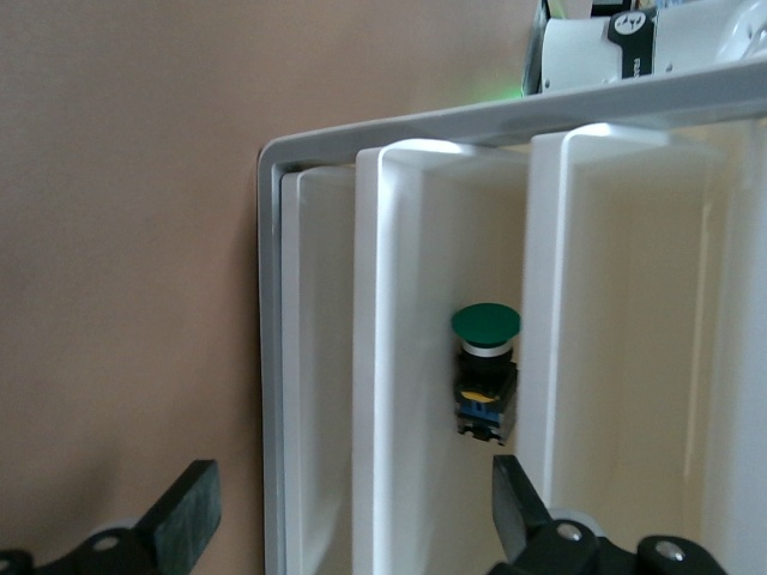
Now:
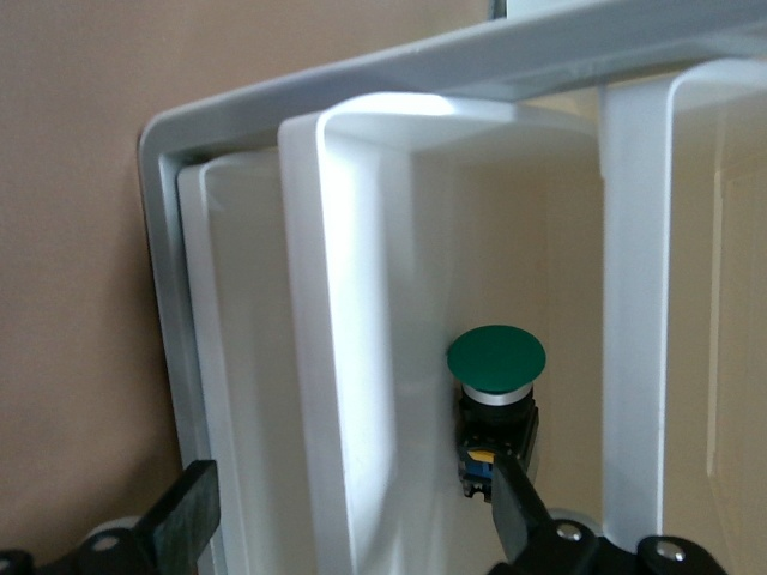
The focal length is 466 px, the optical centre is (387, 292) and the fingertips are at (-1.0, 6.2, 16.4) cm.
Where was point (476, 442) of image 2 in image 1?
[468, 386]
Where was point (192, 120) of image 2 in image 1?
[297, 144]
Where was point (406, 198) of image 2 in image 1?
[431, 205]
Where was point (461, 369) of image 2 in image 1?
[461, 329]
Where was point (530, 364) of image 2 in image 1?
[509, 326]
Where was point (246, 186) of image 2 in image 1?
[325, 189]
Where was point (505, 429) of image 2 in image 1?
[490, 377]
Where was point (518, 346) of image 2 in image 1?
[501, 315]
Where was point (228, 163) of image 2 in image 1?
[316, 173]
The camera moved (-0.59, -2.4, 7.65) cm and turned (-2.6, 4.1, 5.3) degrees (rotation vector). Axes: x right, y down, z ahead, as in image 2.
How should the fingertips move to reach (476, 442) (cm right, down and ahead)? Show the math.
Same point in image 1: (468, 386)
Lens distortion: small
Corrected for the turn = (468, 386) rotated by (2.6, -4.1, -5.3) degrees = (441, 357)
Parallax in y = 357 - 442 = -85 px
Pixels from centre = 357 - 292 = 65 px
Depth = (focal length * move down - pixels from centre * move ahead) / parallax = (466 * (-2.4) - 65 * 7.65) / (-85) = (-1118.4 - 497.25) / (-85) = -1615.65 / (-85) = 19.0 cm
Right of the camera = (x - centre x) * depth / focal length = (476 - 387) * 19.0 / 466 = 3.6 cm
Down from the camera = (y - centre y) * depth / focal length = (442 - 292) * 19.0 / 466 = 6.1 cm
Offset = (right, down, depth) - fingertips = (3.6, 6.1, 19.0) - (-1.0, 6.2, 16.4) = (4.6, -0.1, 2.6) cm
Between the fingers? no
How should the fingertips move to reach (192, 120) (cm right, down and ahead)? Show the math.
Same point in image 1: (297, 144)
Lens distortion: small
Corrected for the turn = (297, 144) rotated by (2.6, -4.1, -5.3) degrees = (245, 128)
Parallax in x = 245 - 192 = 53 px
Pixels from centre = 245 - 387 = -142 px
Depth = (focal length * move right - pixels from centre * move ahead) / parallax = (466 * (-0.59) - (-142) * 7.65) / 53 = (-274.94 - (-1086.3)) / 53 = 811.36 / 53 = 15.3 cm
Right of the camera = (x - centre x) * depth / focal length = (192 - 387) * 15.3 / 466 = -6.4 cm
Down from the camera = (y - centre y) * depth / focal length = (120 - 292) * 15.3 / 466 = -5.6 cm
Offset = (right, down, depth) - fingertips = (-6.4, -5.6, 15.3) - (-1.0, 6.2, 16.4) = (-5.4, -11.8, -1.1) cm
Between the fingers? no
